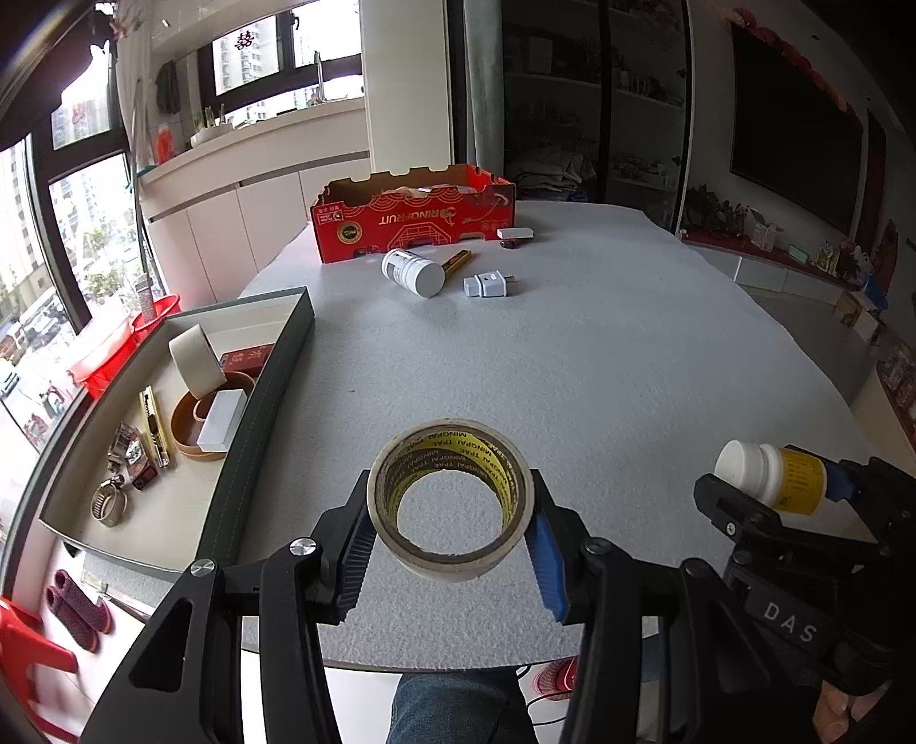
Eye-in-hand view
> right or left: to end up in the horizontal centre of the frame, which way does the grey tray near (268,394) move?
right
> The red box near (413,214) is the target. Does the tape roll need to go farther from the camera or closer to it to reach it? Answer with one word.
farther
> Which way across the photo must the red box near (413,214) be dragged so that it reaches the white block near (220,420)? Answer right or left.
left
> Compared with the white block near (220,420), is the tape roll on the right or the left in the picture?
right
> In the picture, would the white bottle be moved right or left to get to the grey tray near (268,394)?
left
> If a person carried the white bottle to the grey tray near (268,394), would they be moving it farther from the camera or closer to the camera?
closer
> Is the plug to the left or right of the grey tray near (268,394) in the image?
right
